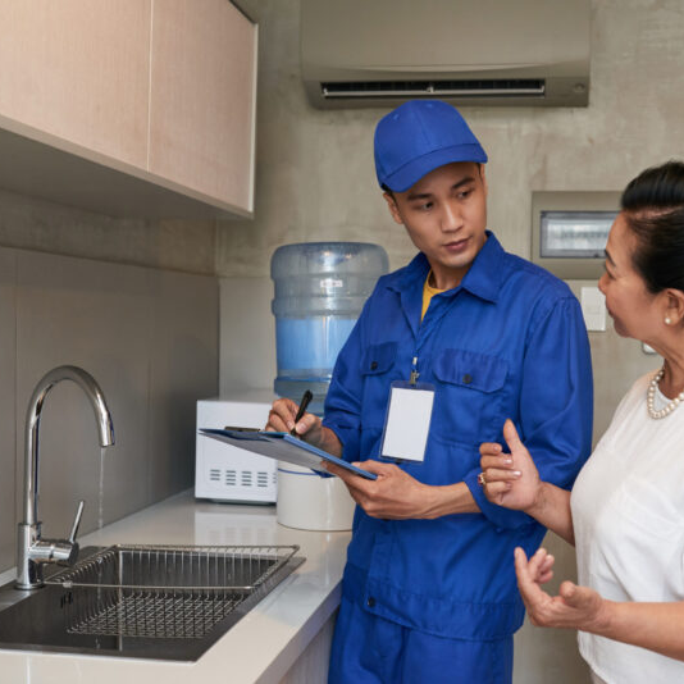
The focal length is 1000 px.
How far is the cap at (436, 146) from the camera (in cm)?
157.0
